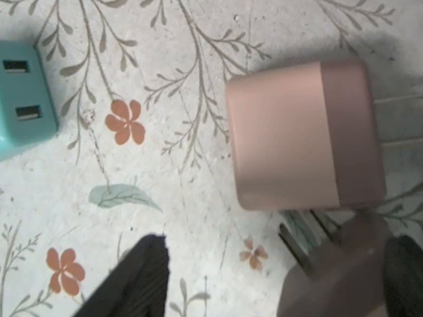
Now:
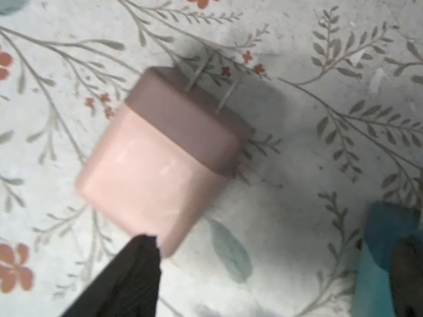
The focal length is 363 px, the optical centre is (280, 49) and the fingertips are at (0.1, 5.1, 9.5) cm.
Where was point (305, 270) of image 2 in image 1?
[415, 148]
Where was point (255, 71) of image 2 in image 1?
out of view
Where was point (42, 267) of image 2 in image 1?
[152, 123]
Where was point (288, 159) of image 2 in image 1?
[400, 31]
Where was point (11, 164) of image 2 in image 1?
[126, 27]
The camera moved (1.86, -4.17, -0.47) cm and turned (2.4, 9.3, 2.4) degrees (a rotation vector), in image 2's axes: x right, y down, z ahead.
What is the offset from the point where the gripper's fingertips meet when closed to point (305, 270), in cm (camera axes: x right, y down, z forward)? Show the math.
Same point in image 1: (415, 148)
Lens distortion: small
With the camera's turn undone = (415, 148) rotated by (-2.4, -9.3, -2.4) degrees = (357, 155)
Parallax in y = 155 − 270 = -115 px
Pixels from centre = 155 − 49 = 106 px
Depth = (focal length × move down − pixels from centre × move ahead) / parallax = (363 × (-4.17) − 106 × (-0.47)) / (-115) = (-1513.71 − (-49.82)) / (-115) = -1463.89 / (-115) = 12.7 cm
Right of the camera ≈ 0.9 cm
Down from the camera ≈ 7.2 cm
From the fingertips = (right, down, depth) − fingertips = (0.9, 7.2, 12.7) − (0.1, 5.1, 9.5) = (0.8, 2.1, 3.2) cm
Would the fingertips close on that exact spot? no
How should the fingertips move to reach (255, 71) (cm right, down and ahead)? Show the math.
Same point in image 1: out of view, so can't triangulate
Estimated depth ≈ 14.3 cm
Right of the camera = (x − centre x) × depth / focal length = (255 − 280) × 14.3 / 363 = -1.0 cm
Down from the camera = (y − centre y) × depth / focal length = (71 − 49) × 14.3 / 363 = 0.9 cm
From the fingertips = (right, down, depth) − fingertips = (-1.0, 0.9, 14.3) − (0.1, 5.1, 9.5) = (-1.1, -4.2, 4.8) cm
Would the fingertips close on that exact spot? no
